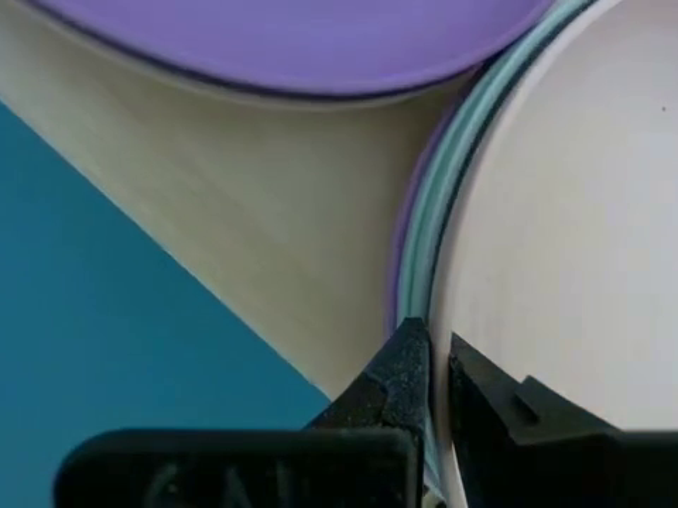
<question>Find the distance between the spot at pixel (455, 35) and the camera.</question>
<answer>11.2 cm.</answer>
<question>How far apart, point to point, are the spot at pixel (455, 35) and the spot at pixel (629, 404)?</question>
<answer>12.5 cm.</answer>
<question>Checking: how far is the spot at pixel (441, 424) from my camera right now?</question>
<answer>9.3 cm.</answer>
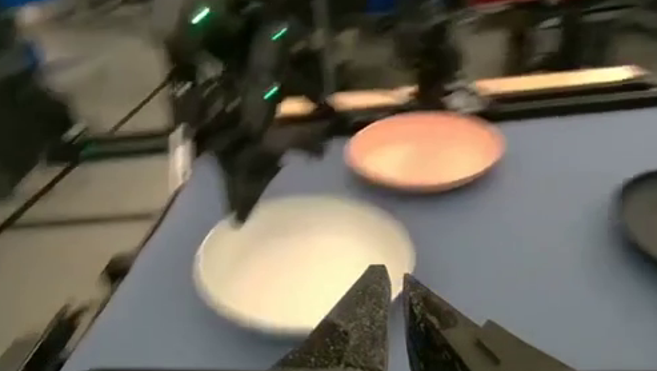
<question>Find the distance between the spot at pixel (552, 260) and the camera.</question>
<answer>38.1 cm.</answer>
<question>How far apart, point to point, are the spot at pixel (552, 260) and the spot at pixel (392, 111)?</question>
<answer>36.6 cm.</answer>
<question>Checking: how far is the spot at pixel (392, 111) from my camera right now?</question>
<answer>68.1 cm.</answer>
